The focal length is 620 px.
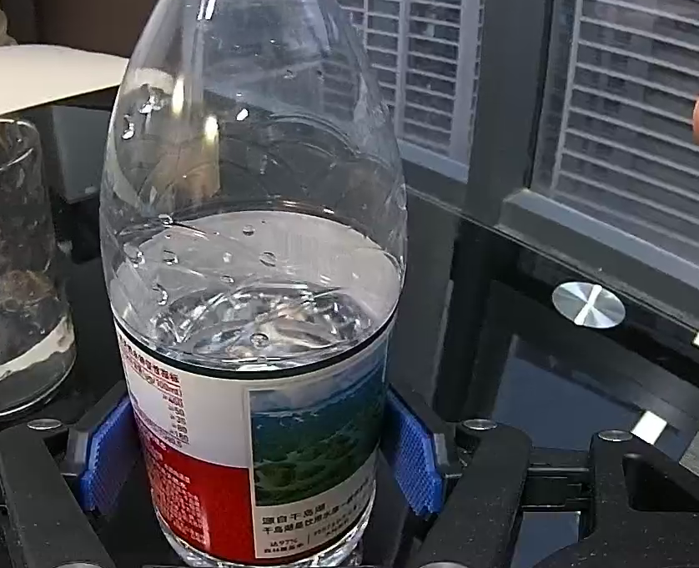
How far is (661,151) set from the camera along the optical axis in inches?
45.12

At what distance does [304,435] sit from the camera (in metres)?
0.105

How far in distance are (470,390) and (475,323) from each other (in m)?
0.048

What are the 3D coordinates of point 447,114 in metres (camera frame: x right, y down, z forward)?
(0.231, -0.386, 1.400)

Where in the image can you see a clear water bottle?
[253, 200]

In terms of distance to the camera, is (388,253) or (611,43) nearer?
(388,253)

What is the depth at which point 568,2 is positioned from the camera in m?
1.160

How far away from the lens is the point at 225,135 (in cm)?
8.9

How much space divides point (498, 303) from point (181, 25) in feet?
0.817

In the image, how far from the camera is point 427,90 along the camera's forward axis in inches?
55.59

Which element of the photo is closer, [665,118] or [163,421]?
[163,421]

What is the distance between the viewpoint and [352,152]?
3.76 inches

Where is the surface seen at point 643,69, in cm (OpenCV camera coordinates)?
(60.1, -41.4, 110.5)

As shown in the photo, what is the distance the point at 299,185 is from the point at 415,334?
0.202 meters

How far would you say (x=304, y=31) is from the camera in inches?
3.54

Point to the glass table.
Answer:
(586, 300)

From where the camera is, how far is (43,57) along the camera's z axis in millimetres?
989

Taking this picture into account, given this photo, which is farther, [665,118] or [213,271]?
[665,118]

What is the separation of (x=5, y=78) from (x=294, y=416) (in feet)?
3.269
